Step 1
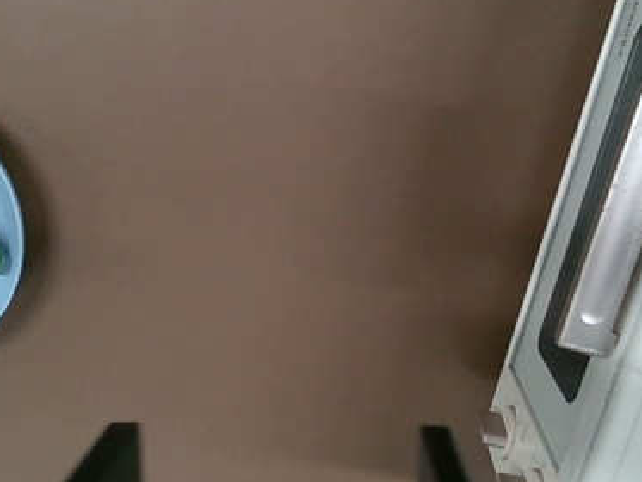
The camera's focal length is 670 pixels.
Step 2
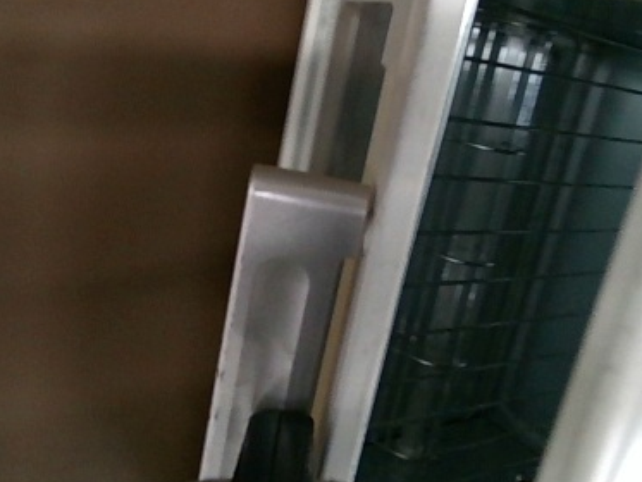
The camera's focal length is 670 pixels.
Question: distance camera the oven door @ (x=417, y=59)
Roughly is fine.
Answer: Approximately 0.12 m

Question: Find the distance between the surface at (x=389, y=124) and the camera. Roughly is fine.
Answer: Approximately 0.13 m

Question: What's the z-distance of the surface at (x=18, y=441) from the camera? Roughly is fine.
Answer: Approximately 0.31 m

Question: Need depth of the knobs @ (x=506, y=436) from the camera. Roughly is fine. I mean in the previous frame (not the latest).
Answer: Approximately 0.45 m

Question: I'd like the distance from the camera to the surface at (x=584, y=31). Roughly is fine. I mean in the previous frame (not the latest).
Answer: Approximately 0.47 m

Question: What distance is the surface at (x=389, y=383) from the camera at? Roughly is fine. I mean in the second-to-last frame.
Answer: Approximately 0.55 m

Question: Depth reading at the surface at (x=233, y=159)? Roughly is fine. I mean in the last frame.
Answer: Approximately 0.32 m

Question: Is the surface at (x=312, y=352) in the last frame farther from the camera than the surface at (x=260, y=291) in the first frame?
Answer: No

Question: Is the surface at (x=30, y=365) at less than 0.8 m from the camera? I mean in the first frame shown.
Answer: Yes

